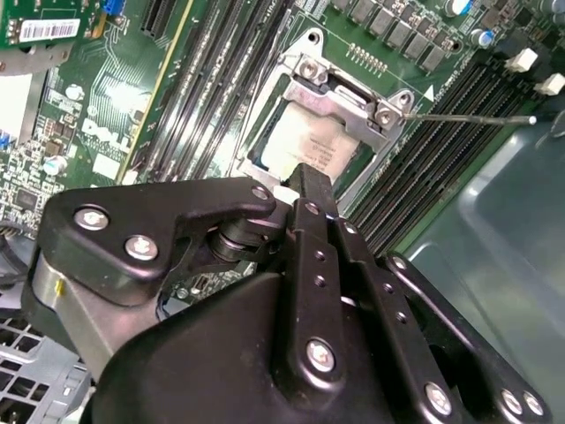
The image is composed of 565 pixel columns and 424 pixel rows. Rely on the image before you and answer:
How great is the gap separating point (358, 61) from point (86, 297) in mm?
159

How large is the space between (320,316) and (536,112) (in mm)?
185

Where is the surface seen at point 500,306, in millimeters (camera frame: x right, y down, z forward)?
(98, 43, 154)

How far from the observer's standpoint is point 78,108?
0.606 ft

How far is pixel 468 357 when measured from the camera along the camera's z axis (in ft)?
0.30

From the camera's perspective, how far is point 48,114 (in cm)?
18.6

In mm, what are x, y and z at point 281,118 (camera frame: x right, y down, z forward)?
(0, -46, 179)

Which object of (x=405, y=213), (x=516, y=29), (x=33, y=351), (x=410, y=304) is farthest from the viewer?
(x=33, y=351)

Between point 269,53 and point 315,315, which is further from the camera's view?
point 269,53

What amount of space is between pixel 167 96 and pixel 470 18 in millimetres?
150

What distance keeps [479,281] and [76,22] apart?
0.697 ft

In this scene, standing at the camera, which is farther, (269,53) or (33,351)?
(33,351)

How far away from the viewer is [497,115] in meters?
0.18

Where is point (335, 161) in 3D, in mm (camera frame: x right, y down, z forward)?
(29, -26, 191)

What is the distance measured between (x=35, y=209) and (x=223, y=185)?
172 millimetres

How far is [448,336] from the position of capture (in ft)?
0.33

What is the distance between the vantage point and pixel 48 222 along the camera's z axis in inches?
2.66

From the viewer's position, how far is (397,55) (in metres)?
0.17

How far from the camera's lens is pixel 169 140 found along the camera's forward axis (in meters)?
0.19

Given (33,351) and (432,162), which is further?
(33,351)

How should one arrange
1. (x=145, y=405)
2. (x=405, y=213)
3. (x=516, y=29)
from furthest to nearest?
(x=405, y=213) > (x=516, y=29) > (x=145, y=405)

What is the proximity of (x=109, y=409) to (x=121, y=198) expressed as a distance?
4.6cm

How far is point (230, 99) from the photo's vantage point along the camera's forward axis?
0.18 m
